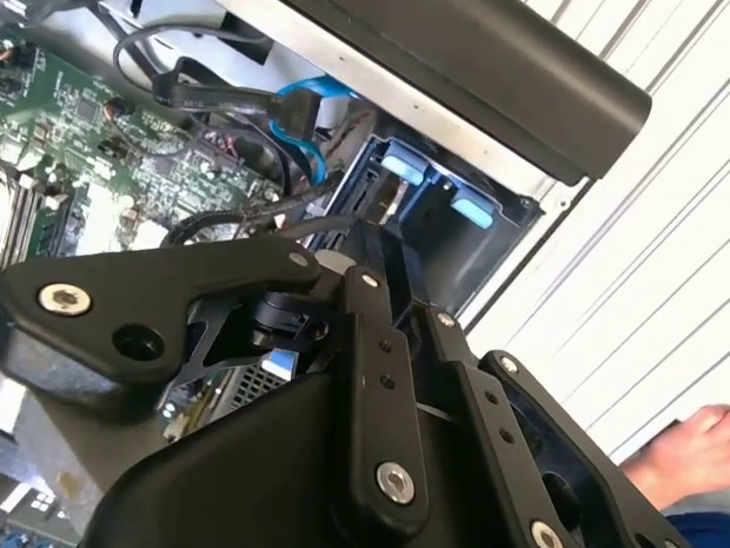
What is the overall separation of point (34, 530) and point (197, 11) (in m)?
0.382

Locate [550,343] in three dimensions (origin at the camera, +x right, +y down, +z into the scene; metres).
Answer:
(0.152, 0.057, 0.381)

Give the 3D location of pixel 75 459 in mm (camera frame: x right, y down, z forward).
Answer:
(-38, 25, 61)

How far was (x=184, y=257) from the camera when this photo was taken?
91 millimetres

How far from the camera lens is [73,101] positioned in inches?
12.09

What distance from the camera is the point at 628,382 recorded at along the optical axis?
1.281ft

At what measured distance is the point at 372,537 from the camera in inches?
2.37

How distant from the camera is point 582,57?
0.481 feet

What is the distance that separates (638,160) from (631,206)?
0.032 m

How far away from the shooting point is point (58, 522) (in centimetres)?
34.9

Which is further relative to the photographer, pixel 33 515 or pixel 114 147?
pixel 33 515

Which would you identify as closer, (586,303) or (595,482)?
(595,482)

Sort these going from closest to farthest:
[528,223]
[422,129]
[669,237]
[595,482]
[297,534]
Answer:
[297,534], [595,482], [422,129], [528,223], [669,237]

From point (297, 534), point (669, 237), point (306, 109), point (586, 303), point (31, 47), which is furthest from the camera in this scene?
point (586, 303)

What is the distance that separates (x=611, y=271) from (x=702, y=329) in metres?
0.093

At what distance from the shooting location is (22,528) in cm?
34.6

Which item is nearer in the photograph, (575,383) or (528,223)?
(528,223)

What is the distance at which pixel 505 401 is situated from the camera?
0.095 metres

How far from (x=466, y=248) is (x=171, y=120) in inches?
8.53

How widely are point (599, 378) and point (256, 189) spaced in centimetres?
31.8

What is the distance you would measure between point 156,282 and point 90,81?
0.954 feet

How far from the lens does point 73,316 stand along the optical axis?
68mm

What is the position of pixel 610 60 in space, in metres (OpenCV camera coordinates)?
(0.152, -0.132, 0.285)
